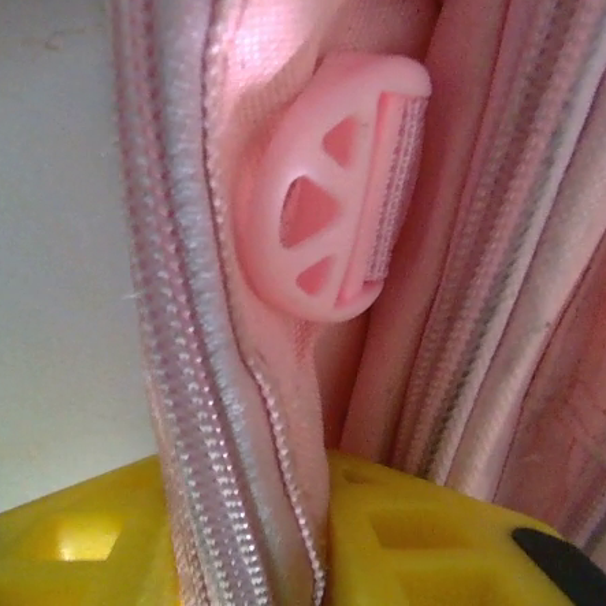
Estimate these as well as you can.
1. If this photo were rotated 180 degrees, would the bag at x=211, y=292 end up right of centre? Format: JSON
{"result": "yes"}
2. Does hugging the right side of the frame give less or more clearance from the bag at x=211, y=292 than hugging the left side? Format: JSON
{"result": "more"}
